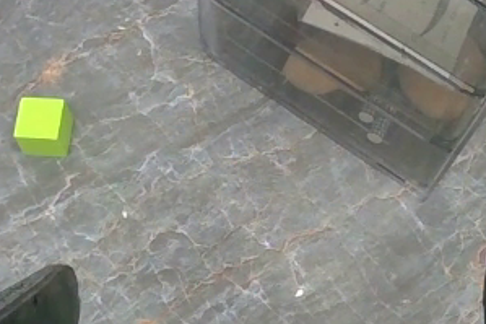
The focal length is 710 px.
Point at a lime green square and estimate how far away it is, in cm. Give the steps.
Position in the image: (44, 124)
Edge pixels: (41, 155), (45, 99)
Span in pixels = √((45 − 41)² + (155 − 99)²) = 56 px
Physical span ≈ 3.2 cm
Distance from the camera = focal length × physical span / span in pixels = 710 × 3.2 / 56 = 40.6 cm
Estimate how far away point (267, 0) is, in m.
0.351
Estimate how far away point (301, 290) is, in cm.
38.6
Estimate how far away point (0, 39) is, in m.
0.430
